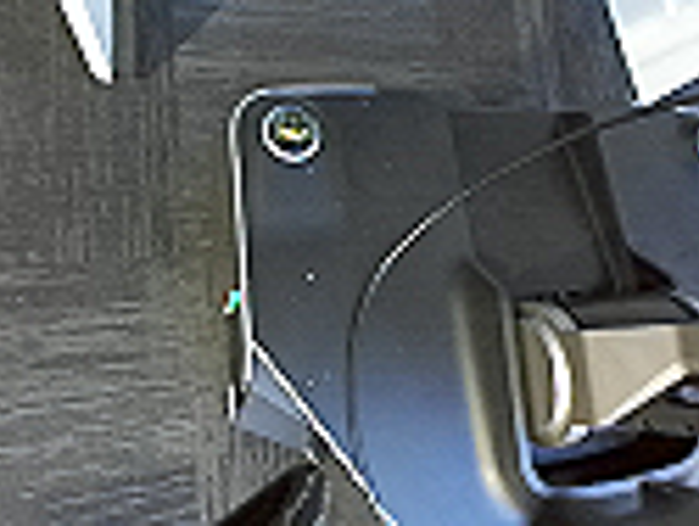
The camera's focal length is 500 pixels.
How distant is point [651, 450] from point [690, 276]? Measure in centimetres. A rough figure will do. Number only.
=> 21
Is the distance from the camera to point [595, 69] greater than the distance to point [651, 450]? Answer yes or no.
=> yes
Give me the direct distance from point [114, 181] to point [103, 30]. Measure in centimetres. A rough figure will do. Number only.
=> 19
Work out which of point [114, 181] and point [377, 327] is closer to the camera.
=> point [377, 327]
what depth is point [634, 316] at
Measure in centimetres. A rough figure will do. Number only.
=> 42
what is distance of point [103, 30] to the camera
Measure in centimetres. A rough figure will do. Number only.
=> 62
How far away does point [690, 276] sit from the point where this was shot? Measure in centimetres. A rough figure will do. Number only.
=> 55
